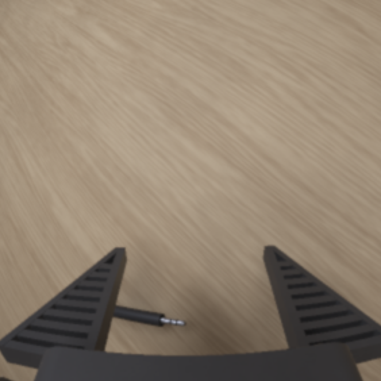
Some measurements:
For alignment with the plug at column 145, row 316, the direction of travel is left.
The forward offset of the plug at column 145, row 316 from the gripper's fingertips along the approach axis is 0.8 centimeters.
